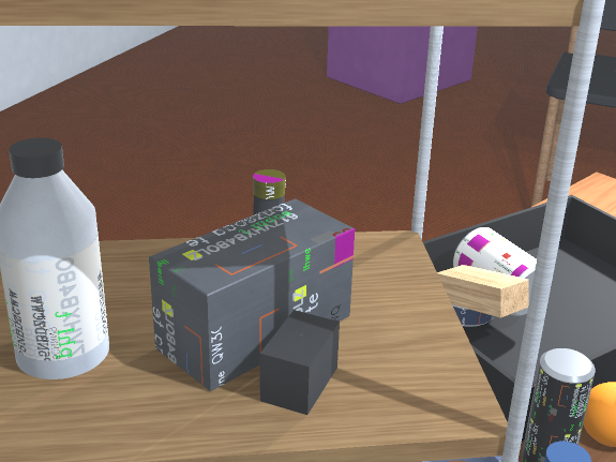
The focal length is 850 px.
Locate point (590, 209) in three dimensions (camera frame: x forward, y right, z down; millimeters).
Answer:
(1261, 422, -32)

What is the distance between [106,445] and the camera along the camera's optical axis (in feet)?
1.658

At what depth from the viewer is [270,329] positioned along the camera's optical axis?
0.567 m

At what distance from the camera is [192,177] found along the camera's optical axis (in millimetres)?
2920

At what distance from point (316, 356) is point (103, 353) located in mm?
150

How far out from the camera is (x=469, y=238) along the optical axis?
109.9cm

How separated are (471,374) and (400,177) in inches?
95.32

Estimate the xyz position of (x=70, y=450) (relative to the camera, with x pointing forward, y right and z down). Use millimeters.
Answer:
(501, -138, 127)

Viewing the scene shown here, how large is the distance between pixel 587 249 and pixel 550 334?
9.66 inches

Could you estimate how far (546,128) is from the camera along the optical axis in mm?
2504

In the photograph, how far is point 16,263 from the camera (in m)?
0.517

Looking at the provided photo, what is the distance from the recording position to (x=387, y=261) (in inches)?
27.48

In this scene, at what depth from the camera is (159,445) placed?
50.6 cm

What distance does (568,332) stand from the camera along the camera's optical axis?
1100 mm

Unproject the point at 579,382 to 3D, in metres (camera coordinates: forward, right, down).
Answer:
(0.810, 0.259, 0.144)
